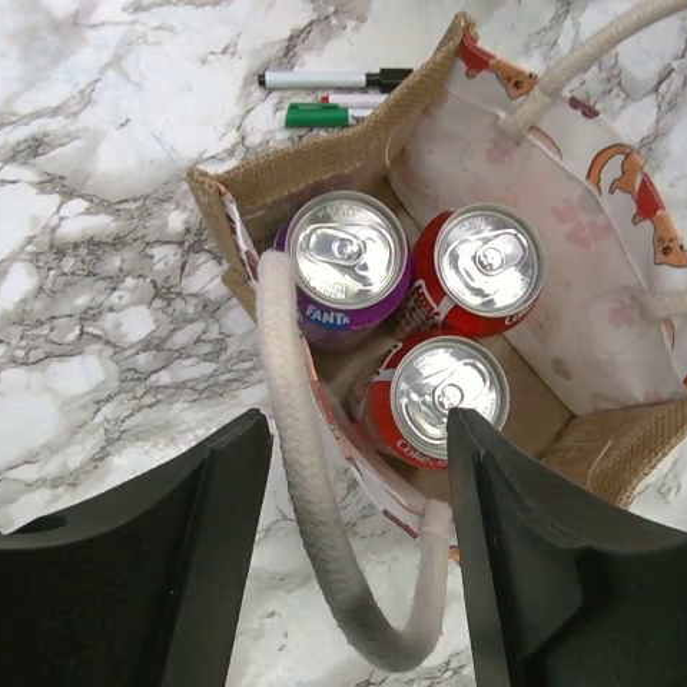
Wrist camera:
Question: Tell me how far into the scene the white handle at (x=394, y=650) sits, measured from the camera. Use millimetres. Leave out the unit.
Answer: 129

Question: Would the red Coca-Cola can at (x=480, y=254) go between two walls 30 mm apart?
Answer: no

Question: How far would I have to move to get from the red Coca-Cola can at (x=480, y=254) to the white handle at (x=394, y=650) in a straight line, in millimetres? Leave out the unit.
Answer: 174

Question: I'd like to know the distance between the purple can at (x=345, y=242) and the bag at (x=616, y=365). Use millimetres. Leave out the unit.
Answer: 152

